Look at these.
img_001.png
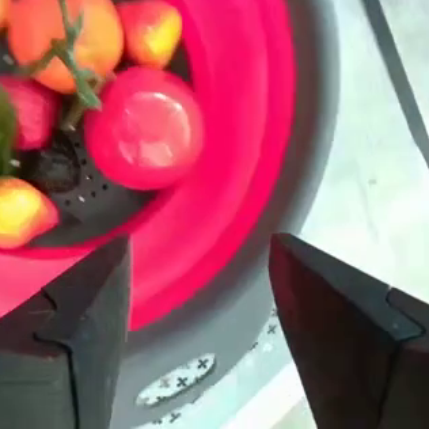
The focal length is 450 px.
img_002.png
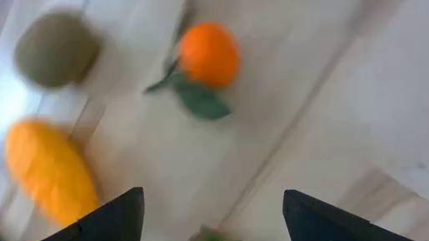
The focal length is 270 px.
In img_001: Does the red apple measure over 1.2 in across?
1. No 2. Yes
2. Yes
